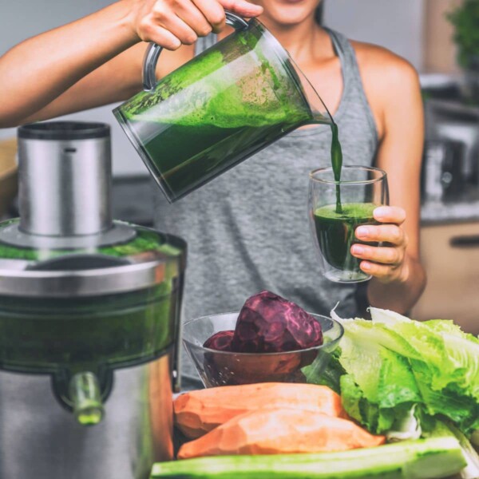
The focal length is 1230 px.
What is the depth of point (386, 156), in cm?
179.9
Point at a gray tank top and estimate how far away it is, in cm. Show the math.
Position in the image: (268, 214)
Edges: (182, 367), (359, 75)
Apparent size = √((359 - 182)² + (367 - 75)²) = 341 px
Real size ≈ 49.4 cm
Distance = focal length · real size / apparent size = 1230 · 49.4 / 341 = 178.2 cm
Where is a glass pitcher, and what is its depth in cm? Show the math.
Position in the image: (217, 108)
Edges: (137, 149), (297, 68)
Apparent size = √((297 - 137)² + (149 - 68)²) = 179 px
Real size ≈ 17.1 cm
Distance = focal length · real size / apparent size = 1230 · 17.1 / 179 = 117.5 cm
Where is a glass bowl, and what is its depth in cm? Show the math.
Position in the image: (255, 361)
Edges: (188, 353), (330, 356)
Apparent size = √((330 - 188)² + (356 - 353)²) = 142 px
Real size ≈ 13.2 cm
Distance = focal length · real size / apparent size = 1230 · 13.2 / 142 = 114.3 cm
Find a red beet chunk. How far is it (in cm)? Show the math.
Position in the image: (274, 326)
Edges: (228, 331), (320, 328)
Apparent size = √((320 - 228)² + (331 - 328)²) = 92 px
Real size ≈ 8.4 cm
Distance = focal length · real size / apparent size = 1230 · 8.4 / 92 = 112.3 cm
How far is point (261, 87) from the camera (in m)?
1.168
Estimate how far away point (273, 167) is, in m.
1.742
